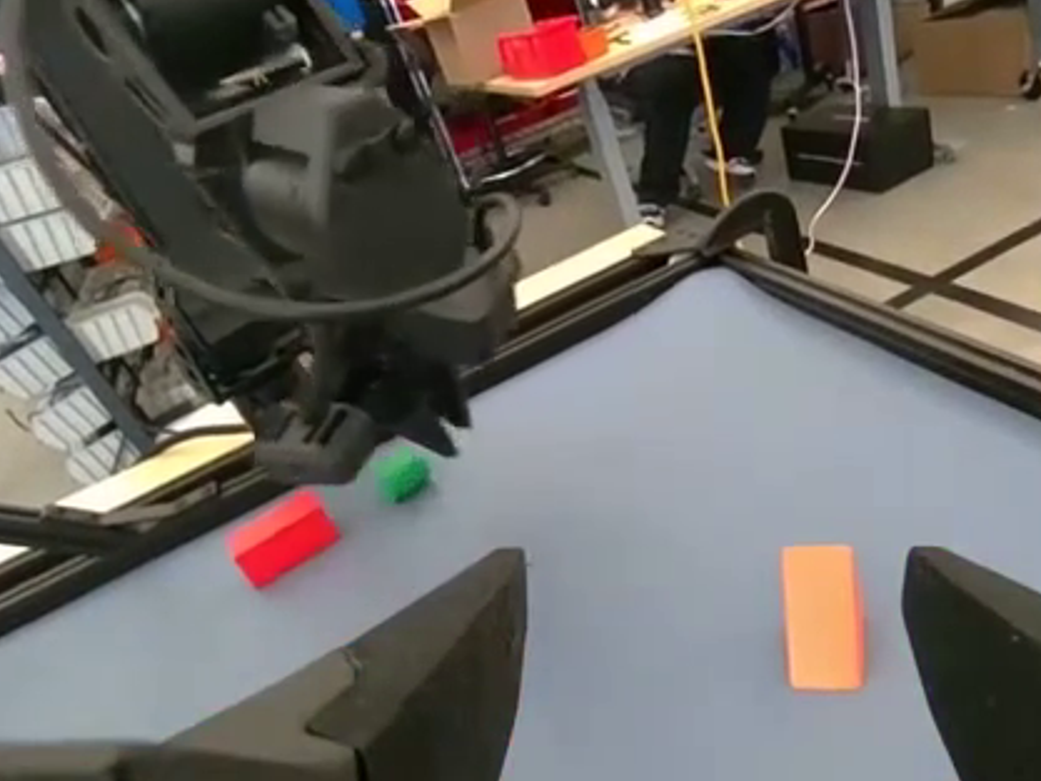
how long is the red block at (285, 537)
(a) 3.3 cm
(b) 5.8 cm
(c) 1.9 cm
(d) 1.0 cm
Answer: (b)
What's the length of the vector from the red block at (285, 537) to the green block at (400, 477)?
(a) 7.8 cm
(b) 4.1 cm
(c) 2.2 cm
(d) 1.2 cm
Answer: (a)
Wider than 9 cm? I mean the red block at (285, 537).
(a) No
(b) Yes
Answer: (a)
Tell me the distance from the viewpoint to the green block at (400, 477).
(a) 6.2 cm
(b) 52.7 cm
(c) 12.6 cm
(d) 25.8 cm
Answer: (b)
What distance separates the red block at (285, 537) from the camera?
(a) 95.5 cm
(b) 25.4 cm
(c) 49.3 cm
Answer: (c)
